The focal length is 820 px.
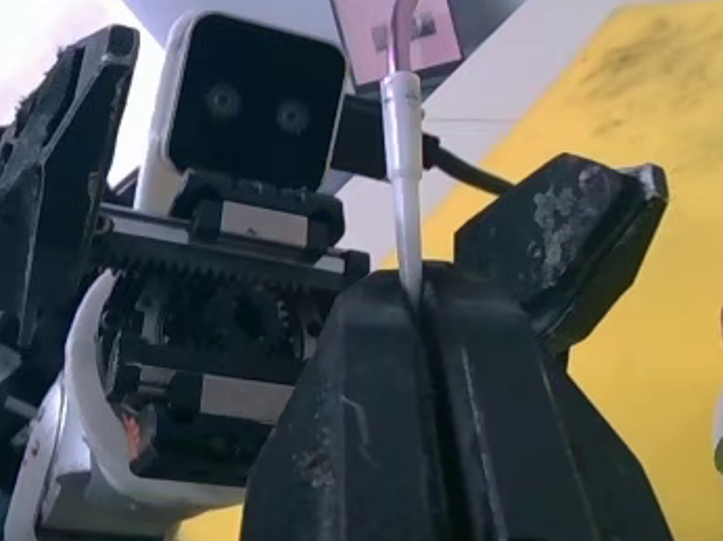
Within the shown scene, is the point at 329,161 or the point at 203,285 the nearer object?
the point at 203,285

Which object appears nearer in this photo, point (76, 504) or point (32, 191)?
point (32, 191)

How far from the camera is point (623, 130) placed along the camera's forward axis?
0.501 metres

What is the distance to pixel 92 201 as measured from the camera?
13.7cm

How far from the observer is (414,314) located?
84 mm

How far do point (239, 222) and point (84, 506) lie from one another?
13.7 cm

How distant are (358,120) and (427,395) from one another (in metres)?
0.151

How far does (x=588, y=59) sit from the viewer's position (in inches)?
24.06

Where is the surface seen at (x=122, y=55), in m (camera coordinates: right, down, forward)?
(-0.038, -0.034, 0.125)

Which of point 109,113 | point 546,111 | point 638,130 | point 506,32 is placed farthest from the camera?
point 506,32

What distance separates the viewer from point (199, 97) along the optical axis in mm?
193

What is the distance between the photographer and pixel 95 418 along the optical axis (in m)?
0.167

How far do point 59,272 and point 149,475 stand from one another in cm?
4.2

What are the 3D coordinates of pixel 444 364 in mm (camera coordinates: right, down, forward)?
(7, 9, 75)

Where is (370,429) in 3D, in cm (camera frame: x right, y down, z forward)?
(0.1, 1.3, 6.5)

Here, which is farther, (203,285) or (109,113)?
(203,285)

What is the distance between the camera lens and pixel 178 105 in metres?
0.191

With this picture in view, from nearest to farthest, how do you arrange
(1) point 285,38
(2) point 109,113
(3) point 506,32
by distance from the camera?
(2) point 109,113, (1) point 285,38, (3) point 506,32

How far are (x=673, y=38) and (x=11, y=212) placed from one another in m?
0.511

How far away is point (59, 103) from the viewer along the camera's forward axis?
13.2 cm

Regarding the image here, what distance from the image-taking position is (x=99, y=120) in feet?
0.419

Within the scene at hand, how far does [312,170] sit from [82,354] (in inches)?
2.83

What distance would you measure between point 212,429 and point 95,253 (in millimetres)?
39
